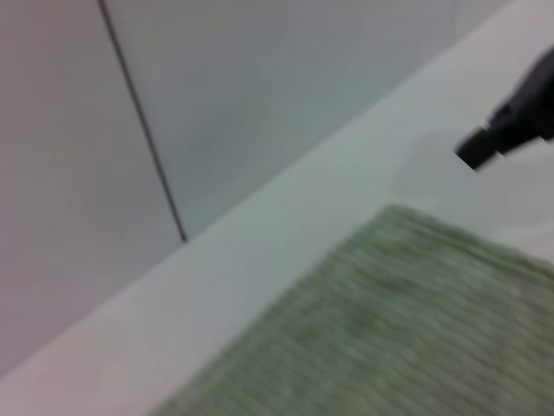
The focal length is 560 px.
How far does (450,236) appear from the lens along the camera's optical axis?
412 mm

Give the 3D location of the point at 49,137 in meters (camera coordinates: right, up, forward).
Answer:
(-0.142, 0.044, 0.352)

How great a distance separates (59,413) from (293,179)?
0.261 meters

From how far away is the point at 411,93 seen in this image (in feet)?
1.898

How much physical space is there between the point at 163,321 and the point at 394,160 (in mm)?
242

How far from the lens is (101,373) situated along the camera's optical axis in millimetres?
374

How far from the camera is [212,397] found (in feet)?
1.116

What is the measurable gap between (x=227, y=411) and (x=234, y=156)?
211 mm

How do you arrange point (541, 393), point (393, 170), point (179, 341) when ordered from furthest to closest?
point (393, 170)
point (179, 341)
point (541, 393)

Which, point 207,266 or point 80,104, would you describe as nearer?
point 80,104

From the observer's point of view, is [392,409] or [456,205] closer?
[392,409]

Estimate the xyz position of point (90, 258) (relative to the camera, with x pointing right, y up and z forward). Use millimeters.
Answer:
(-134, -36, 405)

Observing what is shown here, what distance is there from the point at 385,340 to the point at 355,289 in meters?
0.046

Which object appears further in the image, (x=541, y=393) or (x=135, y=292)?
(x=135, y=292)

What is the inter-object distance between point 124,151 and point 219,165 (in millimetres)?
89

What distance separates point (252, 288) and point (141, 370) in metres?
0.093

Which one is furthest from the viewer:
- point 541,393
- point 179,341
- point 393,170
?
point 393,170

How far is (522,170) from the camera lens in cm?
46.0

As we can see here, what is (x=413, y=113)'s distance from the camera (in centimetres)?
55.0

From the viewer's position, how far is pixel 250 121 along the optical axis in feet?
1.527

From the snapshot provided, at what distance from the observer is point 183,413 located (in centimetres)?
33.6

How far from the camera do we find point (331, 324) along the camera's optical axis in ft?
1.209

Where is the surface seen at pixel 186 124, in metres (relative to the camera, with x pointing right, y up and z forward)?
(-0.068, 0.063, 0.422)
